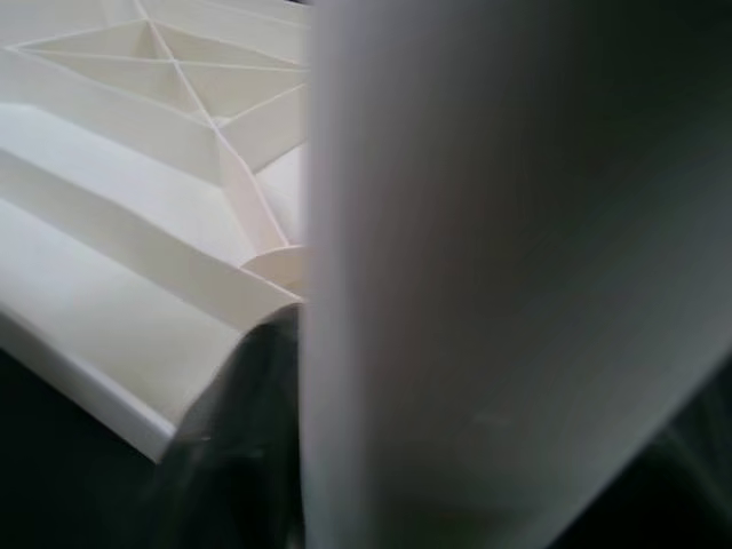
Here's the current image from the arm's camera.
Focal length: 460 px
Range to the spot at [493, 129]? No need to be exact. approx. 76 millimeters
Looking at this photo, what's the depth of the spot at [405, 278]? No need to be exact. approx. 86 millimeters
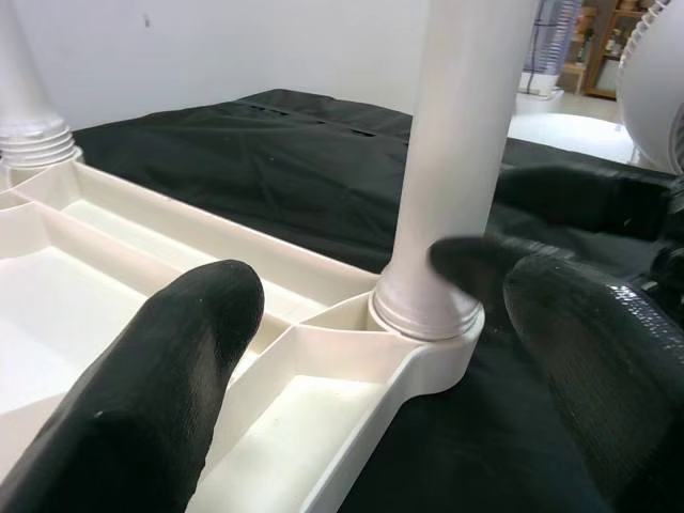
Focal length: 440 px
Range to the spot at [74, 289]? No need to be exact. approx. 264 millimeters
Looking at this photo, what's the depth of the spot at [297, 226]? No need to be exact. approx. 341 millimeters
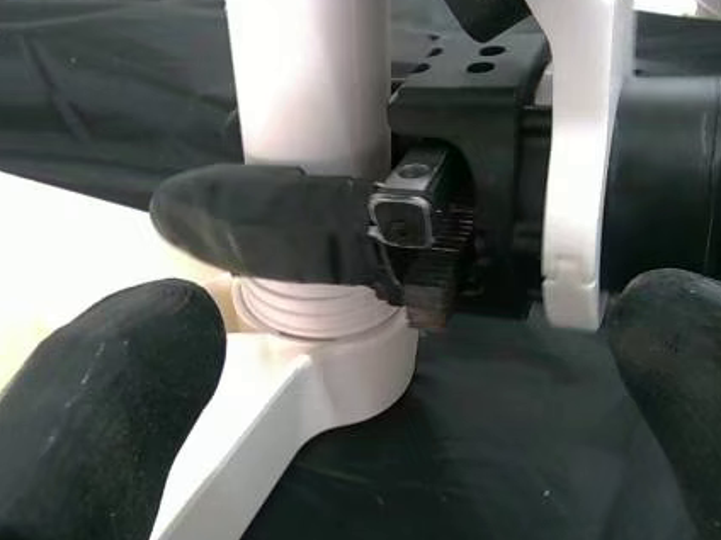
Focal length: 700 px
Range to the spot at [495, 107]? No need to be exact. approx. 130 millimeters
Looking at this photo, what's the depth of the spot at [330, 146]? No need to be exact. approx. 153 millimeters
